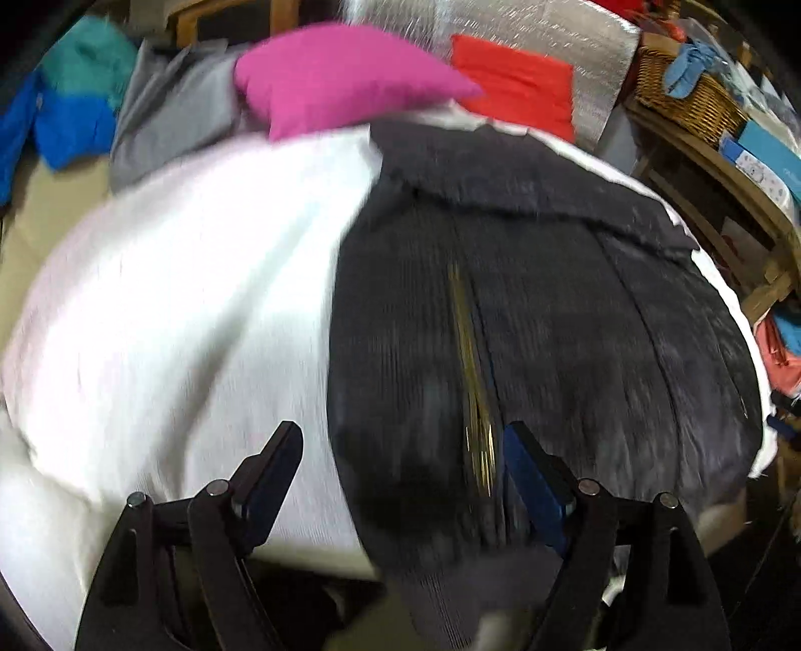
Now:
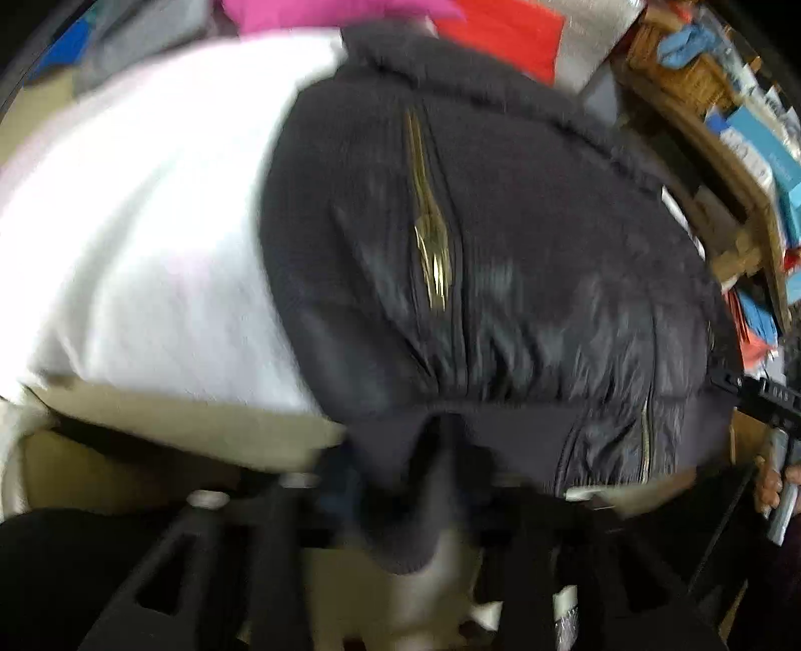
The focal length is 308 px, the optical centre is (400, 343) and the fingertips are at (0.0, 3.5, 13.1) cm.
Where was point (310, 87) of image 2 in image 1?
[350, 236]
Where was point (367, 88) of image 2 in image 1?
[407, 236]
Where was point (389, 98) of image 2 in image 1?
[430, 249]
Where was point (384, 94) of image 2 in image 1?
[425, 242]
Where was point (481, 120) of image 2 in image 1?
[516, 247]
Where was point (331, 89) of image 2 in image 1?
[373, 246]
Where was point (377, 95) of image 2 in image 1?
[418, 246]
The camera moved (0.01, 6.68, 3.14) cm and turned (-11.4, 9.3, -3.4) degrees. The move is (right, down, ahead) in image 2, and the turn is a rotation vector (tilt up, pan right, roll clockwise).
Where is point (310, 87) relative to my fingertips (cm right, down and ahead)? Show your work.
Same point in image 1: (350, 236)
Lens distortion: too large to triangulate
Estimated depth ≈ 15.5 cm
Right of the camera ≈ -6.4 cm
Down from the camera ≈ -18.2 cm
Offset = (right, down, depth) - fingertips = (-6.4, -18.2, 15.5) - (0.0, 3.5, 13.1) = (-6.4, -21.7, 2.4) cm
Would closing now pinch that exact spot? no
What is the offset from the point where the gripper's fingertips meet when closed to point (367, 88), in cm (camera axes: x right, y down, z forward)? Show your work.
Same point in image 1: (407, 236)
Lens distortion: too large to triangulate
Estimated depth ≈ 16.0 cm
Right of the camera ≈ -2.3 cm
Down from the camera ≈ -17.9 cm
Offset = (right, down, depth) - fingertips = (-2.3, -17.9, 16.0) - (0.0, 3.5, 13.1) = (-2.3, -21.4, 2.9) cm
Would closing now pinch that exact spot? no
